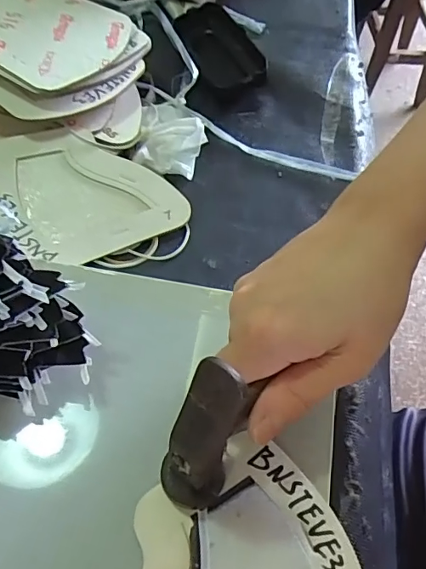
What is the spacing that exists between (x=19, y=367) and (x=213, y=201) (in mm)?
196

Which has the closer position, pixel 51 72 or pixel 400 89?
pixel 51 72

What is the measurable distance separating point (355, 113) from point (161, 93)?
0.173 metres

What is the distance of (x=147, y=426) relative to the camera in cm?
25.4

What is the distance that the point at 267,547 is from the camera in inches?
8.65

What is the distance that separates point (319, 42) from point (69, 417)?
419 mm

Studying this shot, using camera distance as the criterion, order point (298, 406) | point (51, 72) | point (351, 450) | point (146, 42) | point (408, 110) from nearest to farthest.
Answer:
point (298, 406) → point (351, 450) → point (51, 72) → point (146, 42) → point (408, 110)

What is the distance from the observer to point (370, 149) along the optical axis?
0.420 m

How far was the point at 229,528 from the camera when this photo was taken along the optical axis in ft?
0.734

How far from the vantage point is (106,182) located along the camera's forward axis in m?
0.361

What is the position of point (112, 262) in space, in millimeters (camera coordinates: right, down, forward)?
(-70, -15, 340)

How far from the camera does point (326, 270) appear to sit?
0.691 ft

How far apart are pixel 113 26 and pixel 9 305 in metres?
0.284

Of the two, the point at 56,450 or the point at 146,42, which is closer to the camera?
the point at 56,450

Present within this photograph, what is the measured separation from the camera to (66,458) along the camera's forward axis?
0.243 metres

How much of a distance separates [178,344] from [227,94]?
0.252m

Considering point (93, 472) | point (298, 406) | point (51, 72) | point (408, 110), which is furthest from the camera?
point (408, 110)

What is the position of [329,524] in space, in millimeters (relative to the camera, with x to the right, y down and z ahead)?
(54, 111, 225)

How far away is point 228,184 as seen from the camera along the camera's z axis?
393mm

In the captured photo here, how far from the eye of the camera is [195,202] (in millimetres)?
375

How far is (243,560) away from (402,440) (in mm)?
235

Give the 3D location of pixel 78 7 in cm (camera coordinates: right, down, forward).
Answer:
(-11.5, -23.6, 42.1)

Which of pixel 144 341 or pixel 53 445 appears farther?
pixel 144 341
